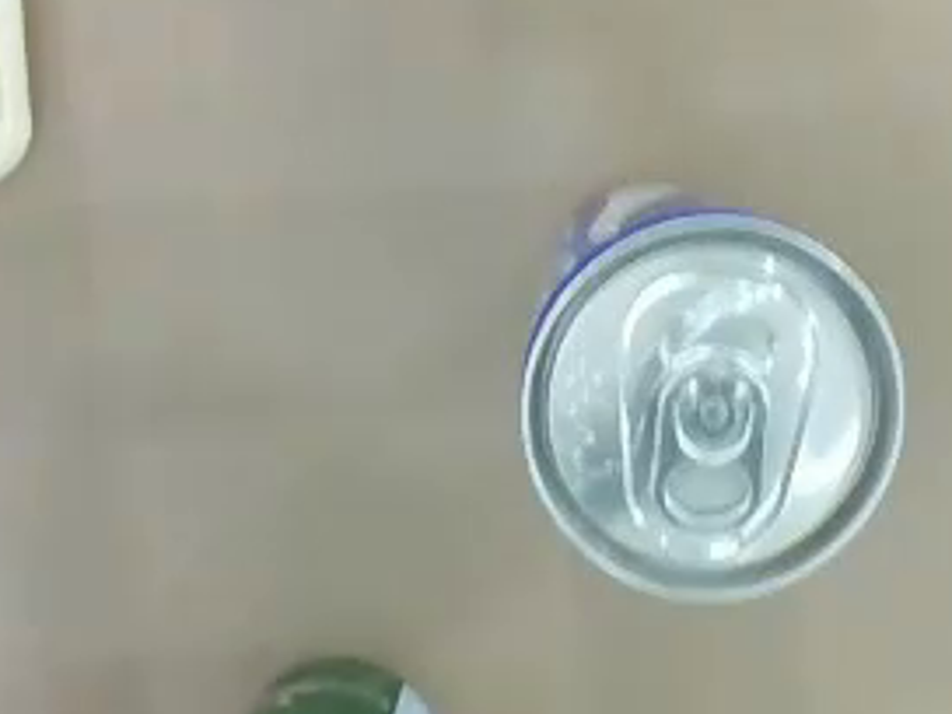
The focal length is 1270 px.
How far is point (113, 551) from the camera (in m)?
0.317
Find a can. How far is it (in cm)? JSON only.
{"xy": [715, 372], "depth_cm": 16.2}
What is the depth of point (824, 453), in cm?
16.6
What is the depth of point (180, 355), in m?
0.300
